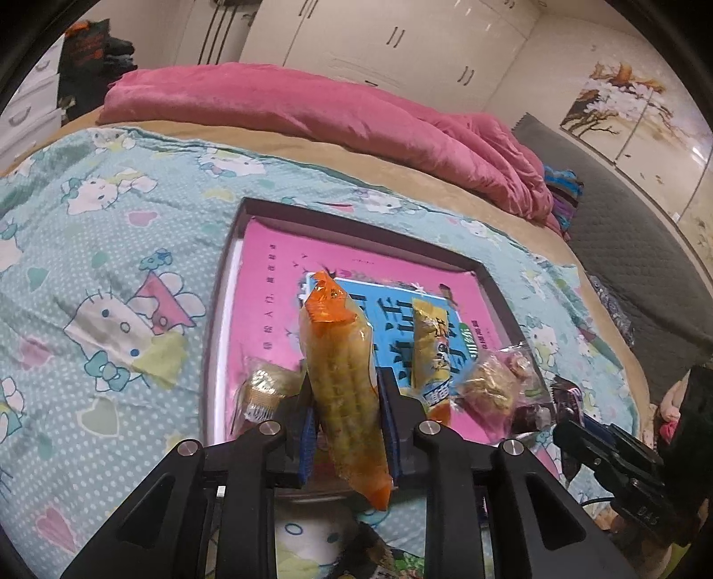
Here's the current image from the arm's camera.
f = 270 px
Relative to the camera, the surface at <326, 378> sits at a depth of 9 centimetres.
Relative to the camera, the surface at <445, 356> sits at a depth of 19 centimetres.
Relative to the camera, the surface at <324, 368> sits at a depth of 9 centimetres.
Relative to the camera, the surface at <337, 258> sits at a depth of 26 centimetres.
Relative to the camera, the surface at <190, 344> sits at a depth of 16 centimetres.
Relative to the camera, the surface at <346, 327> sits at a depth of 9 centimetres.
